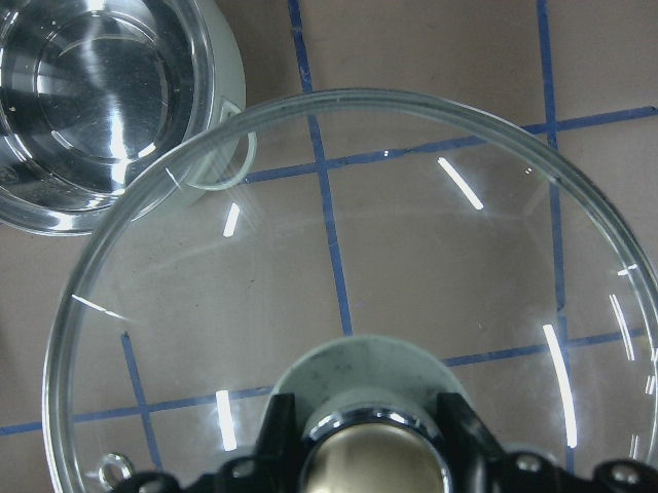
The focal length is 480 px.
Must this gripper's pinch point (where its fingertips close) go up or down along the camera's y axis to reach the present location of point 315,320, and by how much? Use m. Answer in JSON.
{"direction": "down", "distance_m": 0.026}

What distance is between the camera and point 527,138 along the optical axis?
0.610 feet

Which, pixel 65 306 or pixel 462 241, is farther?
pixel 462 241

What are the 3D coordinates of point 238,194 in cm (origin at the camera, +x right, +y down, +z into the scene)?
(-10.1, -5.1, 49.6)

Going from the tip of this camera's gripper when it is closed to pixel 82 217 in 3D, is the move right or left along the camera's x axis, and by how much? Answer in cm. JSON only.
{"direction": "left", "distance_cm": 20.9}

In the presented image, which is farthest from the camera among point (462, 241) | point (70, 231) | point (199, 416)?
point (199, 416)

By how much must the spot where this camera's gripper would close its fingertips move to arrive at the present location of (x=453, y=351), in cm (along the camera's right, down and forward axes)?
(12.2, 6.1, 37.2)

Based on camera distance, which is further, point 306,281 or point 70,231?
point 306,281

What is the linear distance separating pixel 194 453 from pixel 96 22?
1.514 feet

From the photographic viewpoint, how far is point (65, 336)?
186mm

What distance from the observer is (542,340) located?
0.527 m

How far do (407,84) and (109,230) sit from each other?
1.194 ft

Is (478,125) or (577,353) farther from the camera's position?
(577,353)

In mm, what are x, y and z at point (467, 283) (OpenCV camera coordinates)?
(143, 44, 516)

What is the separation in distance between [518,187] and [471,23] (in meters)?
0.169

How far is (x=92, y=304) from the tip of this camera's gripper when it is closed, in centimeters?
11.8

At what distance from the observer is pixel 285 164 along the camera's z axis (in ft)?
1.606

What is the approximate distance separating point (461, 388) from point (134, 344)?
1.535ft

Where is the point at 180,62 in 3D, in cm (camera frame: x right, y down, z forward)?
(-13.7, -16.1, 42.1)

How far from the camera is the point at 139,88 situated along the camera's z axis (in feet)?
1.434

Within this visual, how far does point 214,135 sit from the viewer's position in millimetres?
182

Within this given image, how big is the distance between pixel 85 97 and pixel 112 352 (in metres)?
0.275

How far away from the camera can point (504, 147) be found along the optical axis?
19.0 cm

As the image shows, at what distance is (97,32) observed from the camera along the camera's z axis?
42.4cm

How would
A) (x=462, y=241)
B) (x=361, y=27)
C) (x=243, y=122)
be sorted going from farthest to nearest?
(x=462, y=241), (x=361, y=27), (x=243, y=122)

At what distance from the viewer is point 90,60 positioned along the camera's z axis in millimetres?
431

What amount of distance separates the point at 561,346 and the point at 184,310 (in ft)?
1.379
